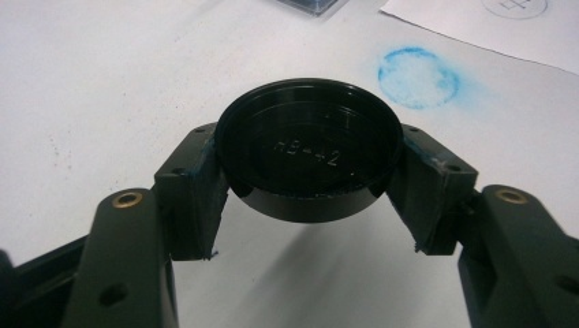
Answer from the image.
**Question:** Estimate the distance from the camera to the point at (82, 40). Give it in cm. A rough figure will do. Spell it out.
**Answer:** twenty-three centimetres

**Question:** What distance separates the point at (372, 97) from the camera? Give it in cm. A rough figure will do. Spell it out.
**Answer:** ten centimetres

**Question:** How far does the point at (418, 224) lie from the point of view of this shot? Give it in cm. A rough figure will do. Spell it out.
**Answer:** nine centimetres

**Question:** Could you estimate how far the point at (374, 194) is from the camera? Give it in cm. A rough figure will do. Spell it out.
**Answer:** nine centimetres

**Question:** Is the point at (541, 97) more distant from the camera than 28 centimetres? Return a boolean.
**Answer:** false

